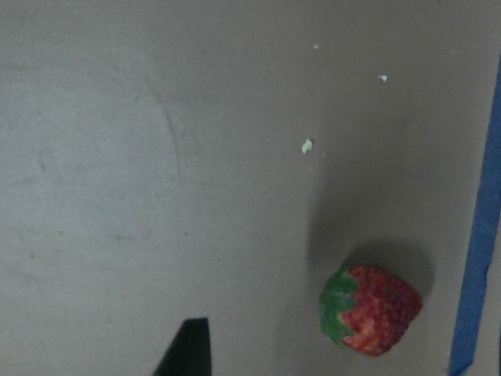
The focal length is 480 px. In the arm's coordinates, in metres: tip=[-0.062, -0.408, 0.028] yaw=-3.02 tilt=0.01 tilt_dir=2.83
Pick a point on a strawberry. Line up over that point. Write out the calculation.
Strawberry: pixel (369, 306)
Where the gripper would land: (352, 322)
Error right in the picture ≈ 0.007 m
Error up in the picture ≈ 0.004 m
Picture right, in the arm's axes = (cos(yaw), sin(yaw)) = (cos(-3.02), sin(-3.02)) = (-0.993, -0.121)
Picture up, in the arm's axes = (-sin(yaw), cos(yaw)) = (0.121, -0.993)
Move = error right · picture right + error up · picture up = 0.007 · (-0.993, -0.121) + 0.004 · (0.121, -0.993) = (-0.006, -0.005) m
Target = tip + move = (-0.062, -0.408) + (-0.006, -0.005) = (-0.068, -0.413) m
Distance to move = √((-0.006)² + (-0.005)²) = 0.008 m
Lined up to begin with (within 0.02 m)? 0.008 < 0.02, so yes
